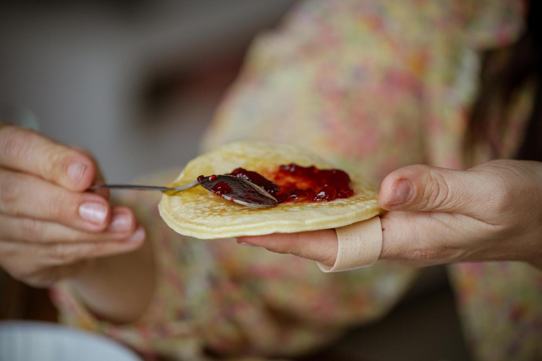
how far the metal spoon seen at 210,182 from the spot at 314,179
Roughly 6.4 centimeters

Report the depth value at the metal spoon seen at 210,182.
Roughly 34.7 centimeters

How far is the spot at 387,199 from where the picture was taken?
Roughly 30.0 centimeters

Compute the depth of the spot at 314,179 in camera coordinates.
Roughly 37.3 centimeters

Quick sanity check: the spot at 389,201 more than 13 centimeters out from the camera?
Yep

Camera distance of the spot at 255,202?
Roughly 33.8 centimeters

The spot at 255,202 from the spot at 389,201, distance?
Roughly 7.4 centimeters

